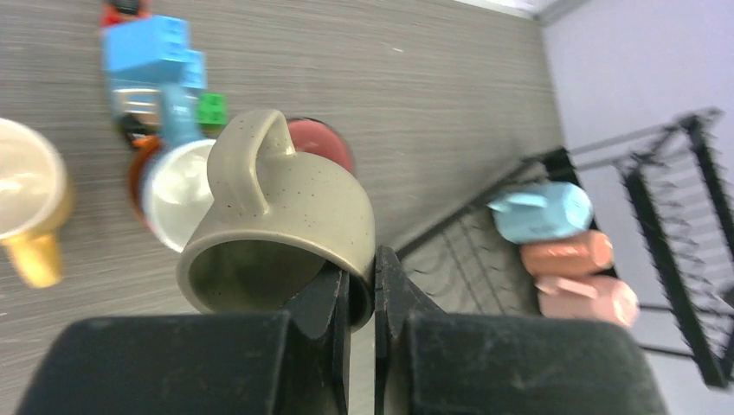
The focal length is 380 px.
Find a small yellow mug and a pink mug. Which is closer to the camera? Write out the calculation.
Small yellow mug: pixel (36, 189), depth ≈ 24.5 cm
Pink mug: pixel (595, 297), depth ≈ 53.1 cm
Compare the depths: 24.5 < 53.1
Closer: small yellow mug
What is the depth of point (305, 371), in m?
0.04
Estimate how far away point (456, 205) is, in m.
0.57
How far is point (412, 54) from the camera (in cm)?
57.3
